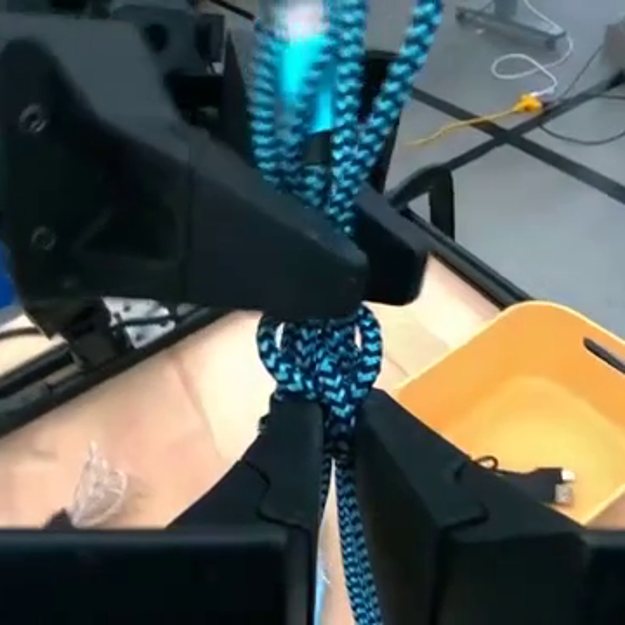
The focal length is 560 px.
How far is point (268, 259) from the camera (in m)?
0.10
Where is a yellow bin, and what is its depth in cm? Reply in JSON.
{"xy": [546, 396], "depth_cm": 46.4}
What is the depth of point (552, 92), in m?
2.38
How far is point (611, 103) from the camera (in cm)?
222.6
